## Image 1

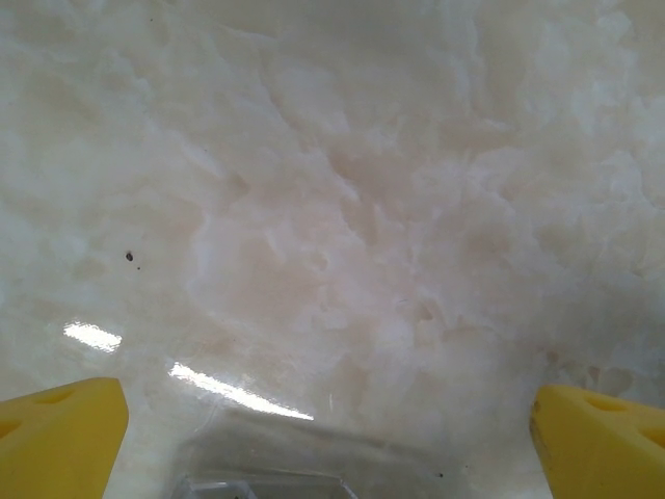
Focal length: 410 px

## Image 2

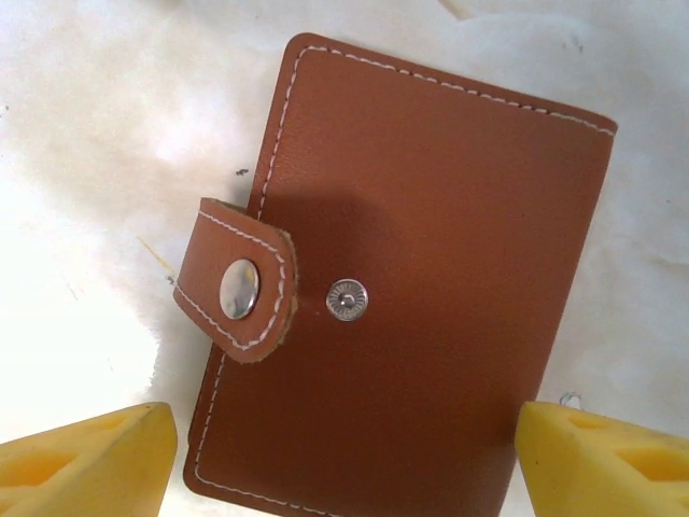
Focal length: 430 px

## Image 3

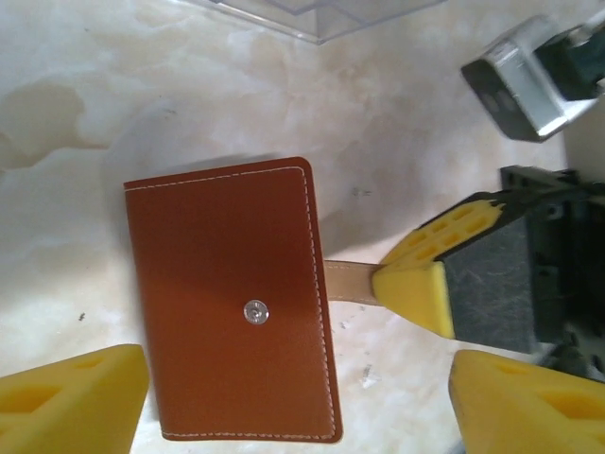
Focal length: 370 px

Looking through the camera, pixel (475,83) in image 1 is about 8.2 in away.
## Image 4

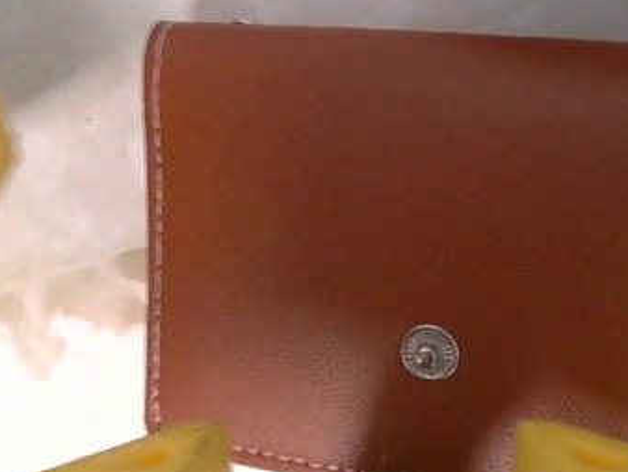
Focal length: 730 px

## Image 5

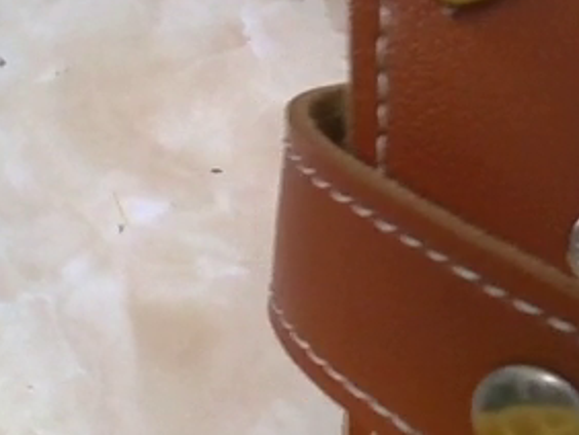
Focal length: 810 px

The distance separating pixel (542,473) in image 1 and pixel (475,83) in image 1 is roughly 10.0 in.
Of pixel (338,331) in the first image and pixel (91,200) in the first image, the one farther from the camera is pixel (338,331) in the first image.
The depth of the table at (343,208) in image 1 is 8.2 in.
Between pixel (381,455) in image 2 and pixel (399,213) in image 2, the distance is 2.1 in.
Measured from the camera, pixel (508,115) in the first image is 8.5 in away.
